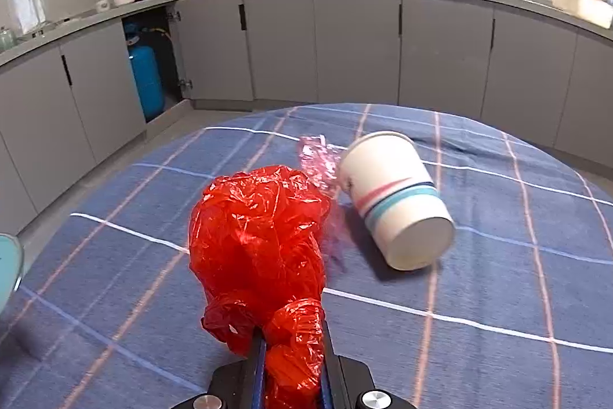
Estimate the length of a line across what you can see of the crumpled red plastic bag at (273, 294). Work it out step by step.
Physical span: about 4.0 cm
Edge pixels: (203, 289), (322, 299)
Apparent span = sqrt((322 - 203)^2 + (299 - 289)^2) = 119 px
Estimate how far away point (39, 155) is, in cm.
121.9
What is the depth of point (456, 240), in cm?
25.8
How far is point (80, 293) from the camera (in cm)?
23.4
